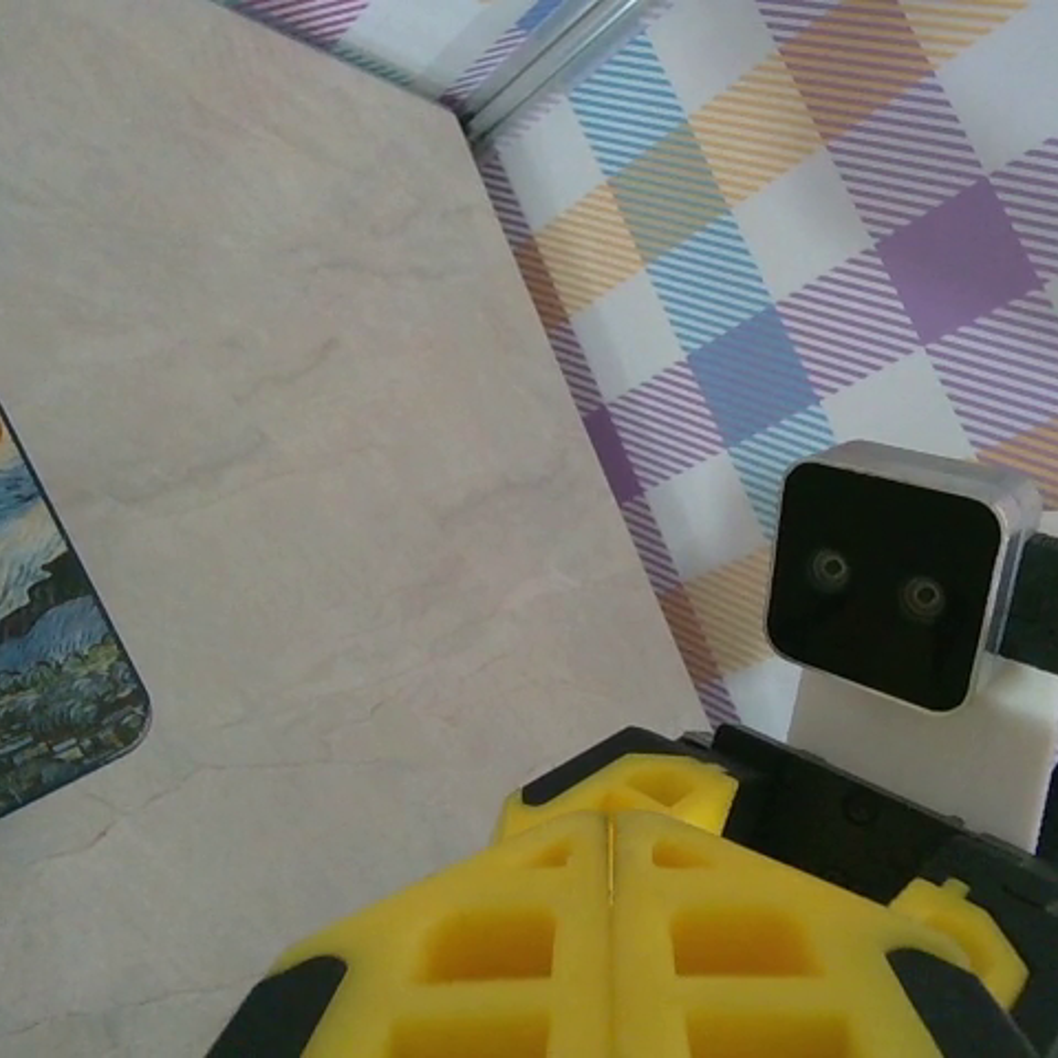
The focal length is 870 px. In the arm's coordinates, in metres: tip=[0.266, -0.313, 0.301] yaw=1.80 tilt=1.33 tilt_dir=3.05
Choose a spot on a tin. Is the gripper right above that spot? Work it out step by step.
Tin: at (1, 640)
Going straight down, the gripper lands: left of the image
Error right in the image: about -0.023 m (measured parallel to the ground, though from here the point appears right of the landing spot)
Error up in the image: about 0.104 m
Image right, in the arm's axes = (cos(yaw), sin(yaw)) = (cos(1.80), sin(1.80)) = (-0.227, 0.974)
Image up, in the arm's axes = (-sin(yaw), cos(yaw)) = (-0.974, -0.227)
Move = error right * image right + error up * image up = -0.023 * (-0.227, 0.974) + 0.104 * (-0.974, -0.227) = (-0.096, -0.046) m
New position = tip + move = (0.266, -0.313) + (-0.096, -0.046) = (0.170, -0.359) m
Distance to move = sqrt((-0.096)^2 + (-0.046)^2) = 0.106 m
Lined up (within 0.02 m)? 0.106 >= 0.02, so no
